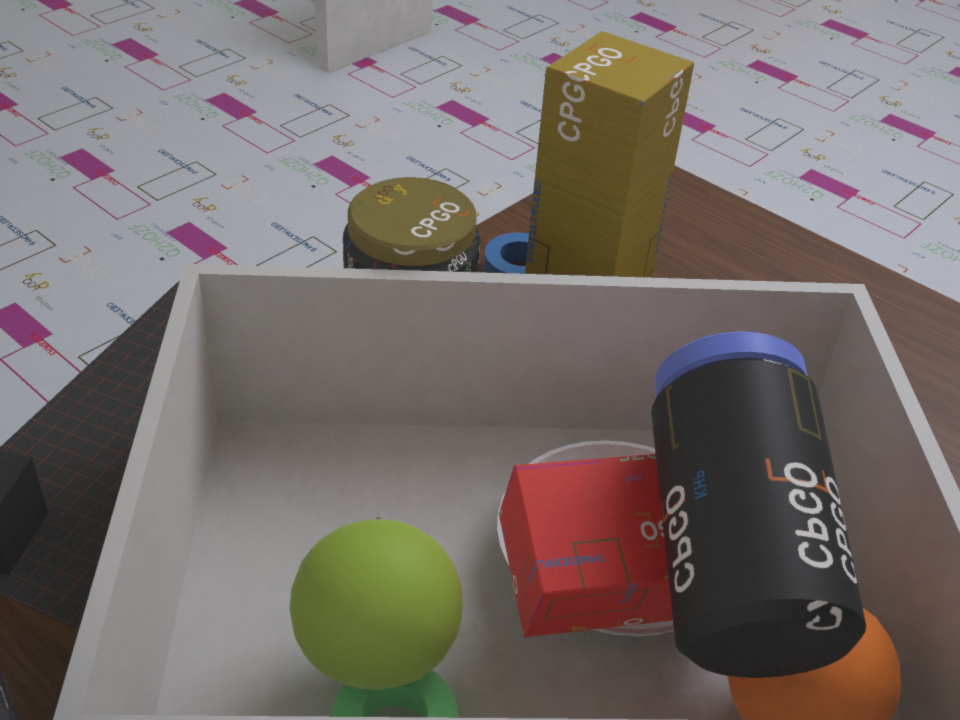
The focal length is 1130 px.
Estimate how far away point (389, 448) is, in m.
0.712
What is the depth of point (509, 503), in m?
0.568
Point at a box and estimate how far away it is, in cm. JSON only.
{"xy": [606, 158], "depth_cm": 70.4}
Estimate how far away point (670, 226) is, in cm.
92.5
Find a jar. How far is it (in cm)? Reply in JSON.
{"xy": [751, 511], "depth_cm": 46.9}
